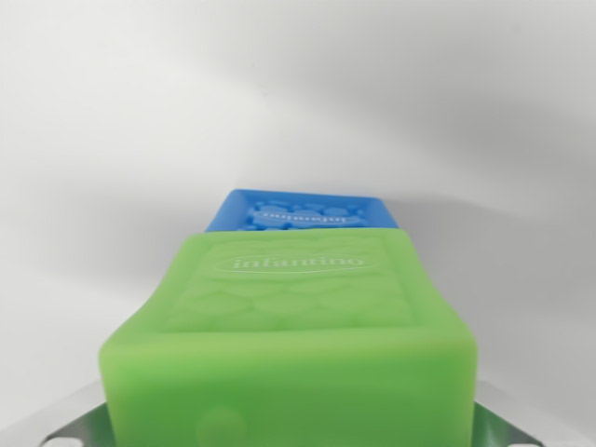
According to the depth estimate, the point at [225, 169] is 163 mm from the camera.
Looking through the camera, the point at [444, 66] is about 154 mm away.
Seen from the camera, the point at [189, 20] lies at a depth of 150 mm.
